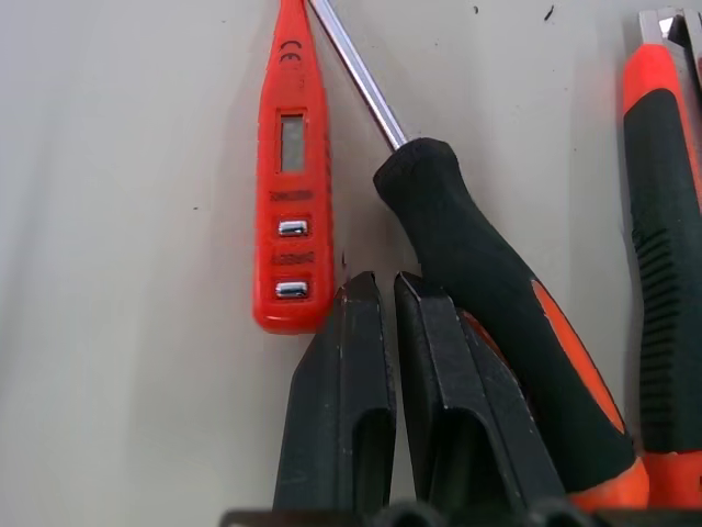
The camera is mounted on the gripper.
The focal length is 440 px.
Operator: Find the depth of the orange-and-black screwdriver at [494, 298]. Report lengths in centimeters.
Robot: 8.5 cm
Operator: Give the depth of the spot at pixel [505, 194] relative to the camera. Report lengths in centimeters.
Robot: 10.9 cm
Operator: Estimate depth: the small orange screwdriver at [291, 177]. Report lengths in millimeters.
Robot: 95 mm
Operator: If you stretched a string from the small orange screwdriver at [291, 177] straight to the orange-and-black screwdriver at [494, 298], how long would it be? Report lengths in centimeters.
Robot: 5.0 cm
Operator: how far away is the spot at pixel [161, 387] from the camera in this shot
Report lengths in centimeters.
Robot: 9.4 cm
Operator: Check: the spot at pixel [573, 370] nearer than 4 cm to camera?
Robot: no
